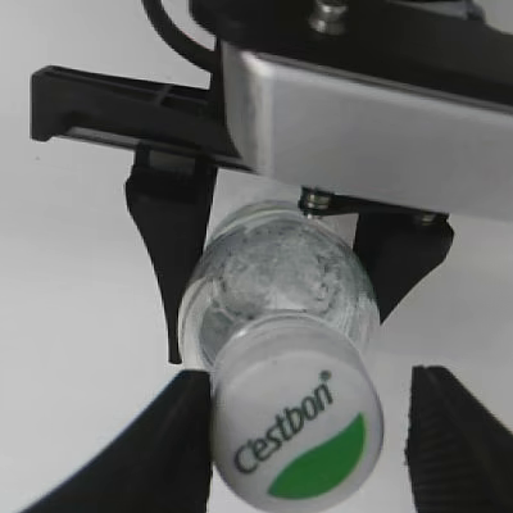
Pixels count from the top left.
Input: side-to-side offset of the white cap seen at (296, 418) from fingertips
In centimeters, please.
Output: 0.3 cm to the left, roughly.
